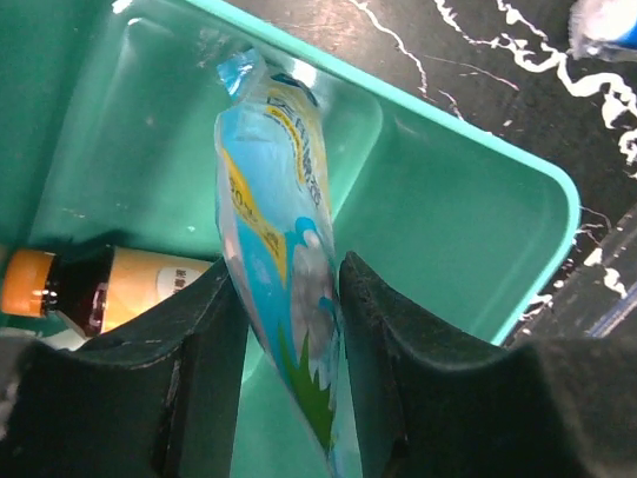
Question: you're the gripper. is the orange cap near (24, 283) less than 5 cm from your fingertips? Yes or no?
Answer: no

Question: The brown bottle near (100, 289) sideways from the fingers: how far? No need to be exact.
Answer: left by 8 cm

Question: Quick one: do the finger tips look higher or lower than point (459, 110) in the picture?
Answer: lower

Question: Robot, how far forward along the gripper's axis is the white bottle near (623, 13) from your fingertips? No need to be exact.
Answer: 13 cm

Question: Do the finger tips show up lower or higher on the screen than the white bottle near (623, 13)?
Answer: lower

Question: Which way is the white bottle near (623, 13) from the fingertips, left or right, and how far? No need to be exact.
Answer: right by 16 cm

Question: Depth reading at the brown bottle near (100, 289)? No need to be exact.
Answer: 20 cm

